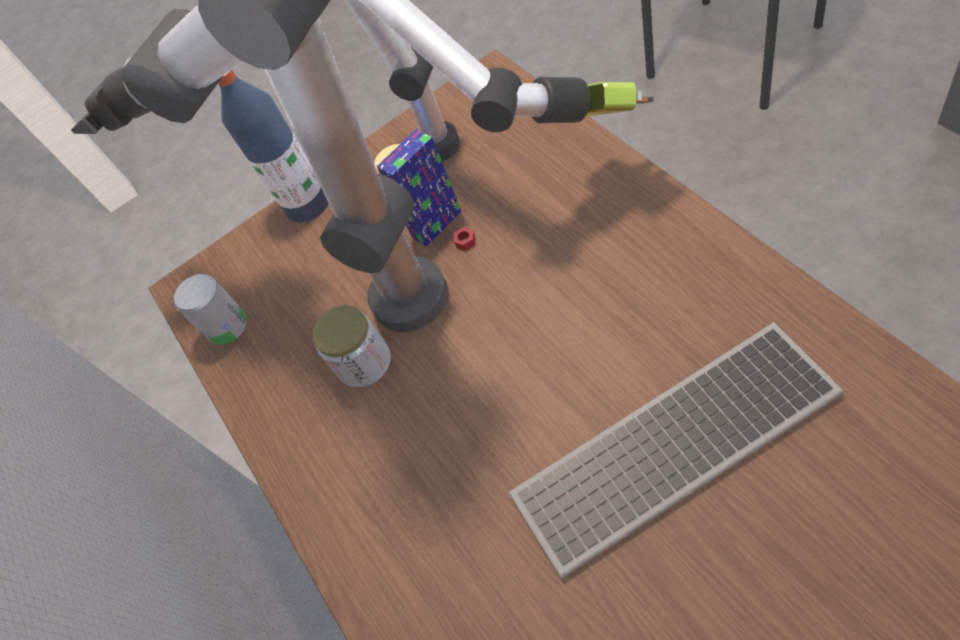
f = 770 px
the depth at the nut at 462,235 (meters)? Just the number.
1.28
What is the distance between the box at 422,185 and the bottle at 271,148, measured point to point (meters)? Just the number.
0.26
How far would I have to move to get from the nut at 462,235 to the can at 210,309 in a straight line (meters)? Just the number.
0.42
